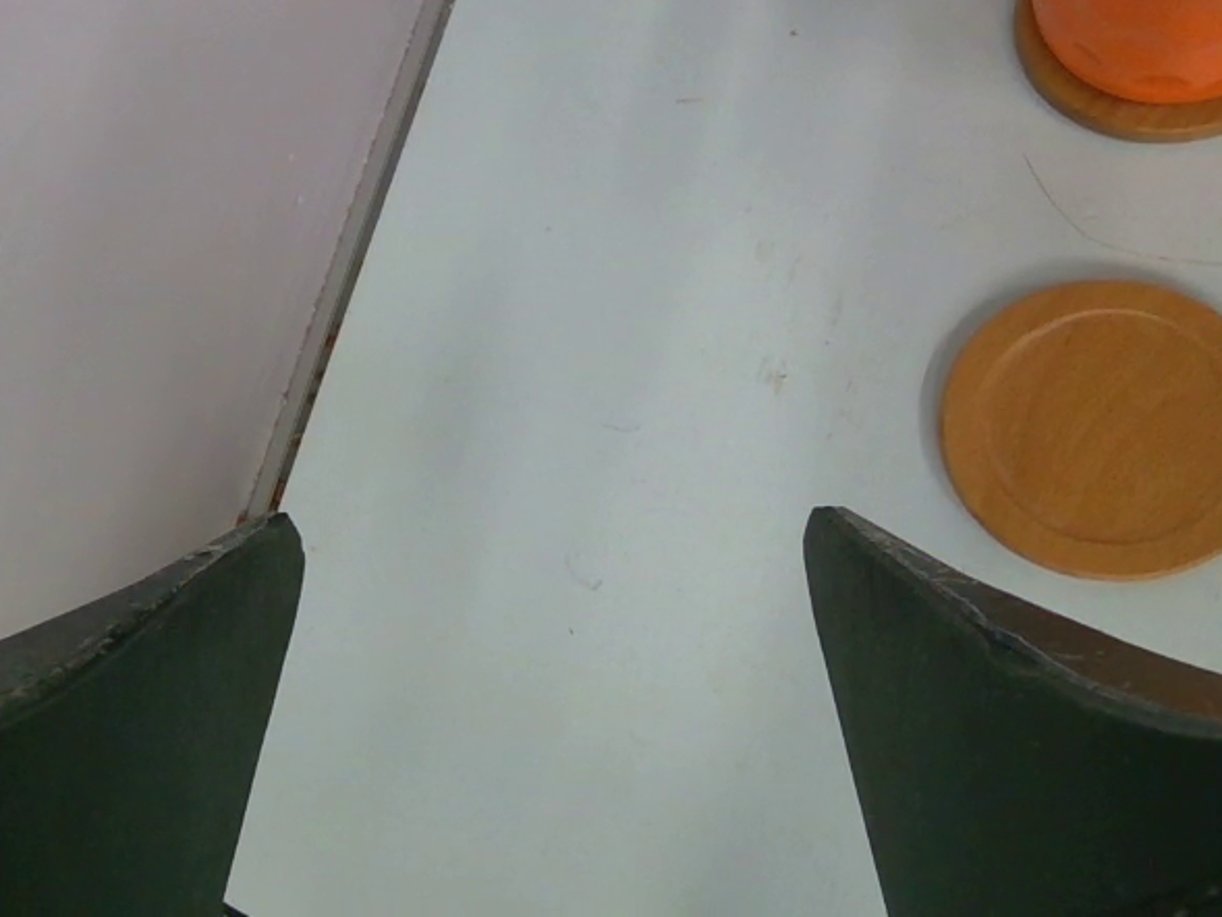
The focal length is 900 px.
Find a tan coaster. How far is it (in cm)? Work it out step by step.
Pixel: (1117, 430)
Opposite edges: (1114, 283), (1114, 579)
Size in pixels = 579 − 283 = 296 px
Actual size ≈ 8.8 cm
Distance = focal length × actual size ÷ size in pixels = 900 × 8.8 ÷ 296 = 26.8 cm
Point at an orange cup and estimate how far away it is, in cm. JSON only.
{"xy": [1183, 5], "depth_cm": 22.3}
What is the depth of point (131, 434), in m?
0.34
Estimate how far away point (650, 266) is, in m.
0.32
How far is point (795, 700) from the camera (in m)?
0.28
